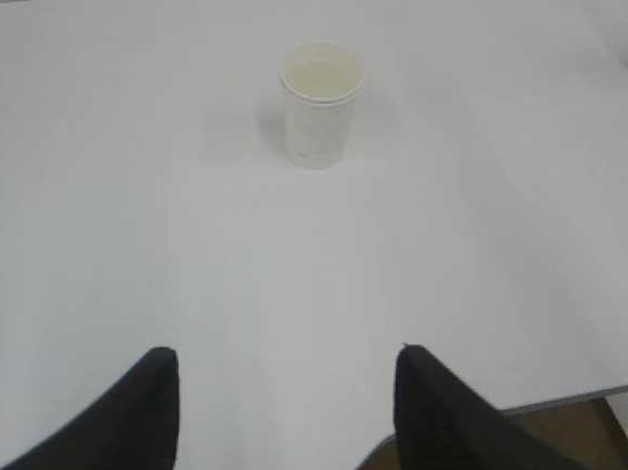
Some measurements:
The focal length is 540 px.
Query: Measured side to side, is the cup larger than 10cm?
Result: no
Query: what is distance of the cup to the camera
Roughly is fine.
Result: around 43cm
